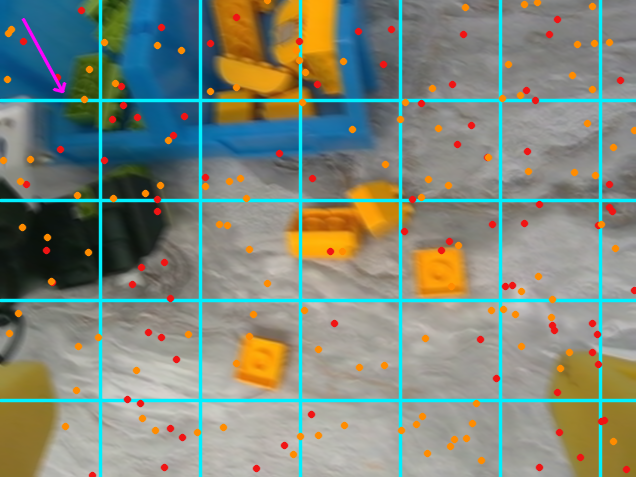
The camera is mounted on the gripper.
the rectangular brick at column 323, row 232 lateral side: right
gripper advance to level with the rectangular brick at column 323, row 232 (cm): 23.5
